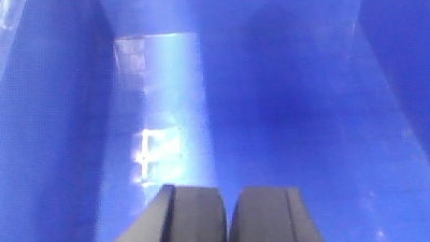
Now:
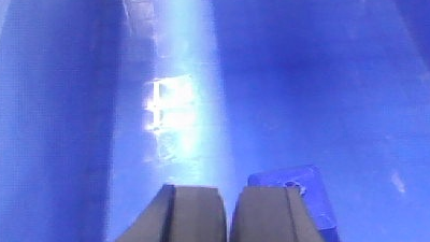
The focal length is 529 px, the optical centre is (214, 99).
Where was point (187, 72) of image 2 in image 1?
[176, 124]
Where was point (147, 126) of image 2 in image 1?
[135, 178]
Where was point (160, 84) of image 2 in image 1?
[149, 136]
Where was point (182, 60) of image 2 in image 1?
[171, 112]
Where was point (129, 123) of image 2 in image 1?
[117, 175]
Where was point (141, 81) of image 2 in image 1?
[130, 133]
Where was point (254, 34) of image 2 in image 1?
[242, 88]
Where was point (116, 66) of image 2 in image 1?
[107, 117]
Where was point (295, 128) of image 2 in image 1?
[281, 182]
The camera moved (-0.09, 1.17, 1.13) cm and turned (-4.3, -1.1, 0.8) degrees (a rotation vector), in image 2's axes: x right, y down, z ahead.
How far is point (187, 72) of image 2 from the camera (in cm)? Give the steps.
In image 1: (176, 124)
Lens distortion: small
Corrected for the turn = (176, 124) rotated by (4.3, 1.1, -0.8) degrees = (186, 85)
Disparity in y = 85 - 72 = 13 px
Pixels from centre = 85 - 99 = -14 px
Depth = (focal length * move down - pixels from centre * move ahead) / disparity = (529 * 1.17 - (-14) * 1.13) / 13 = (618.93 - (-15.82)) / 13 = 634.75 / 13 = 48.8 cm
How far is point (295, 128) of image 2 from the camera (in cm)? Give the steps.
In image 1: (281, 182)
Lens distortion: small
Corrected for the turn = (281, 182) rotated by (4.3, 1.1, -0.8) degrees = (292, 141)
Disparity in y = 141 - 128 = 13 px
Pixels from centre = 141 - 99 = 42 px
Depth = (focal length * move down - pixels from centre * move ahead) / disparity = (529 * 1.17 - 42 * 1.13) / 13 = (618.93 - 47.46) / 13 = 571.47 / 13 = 44.0 cm
